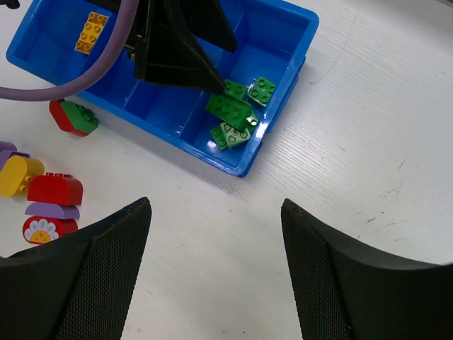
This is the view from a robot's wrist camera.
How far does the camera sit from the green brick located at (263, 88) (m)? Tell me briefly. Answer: Looks like 0.362 meters.
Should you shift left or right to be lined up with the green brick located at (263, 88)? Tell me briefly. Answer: right
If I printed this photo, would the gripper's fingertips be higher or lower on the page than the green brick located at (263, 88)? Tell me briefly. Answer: The gripper's fingertips are lower in the photo.
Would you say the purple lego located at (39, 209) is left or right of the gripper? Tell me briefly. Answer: Left.
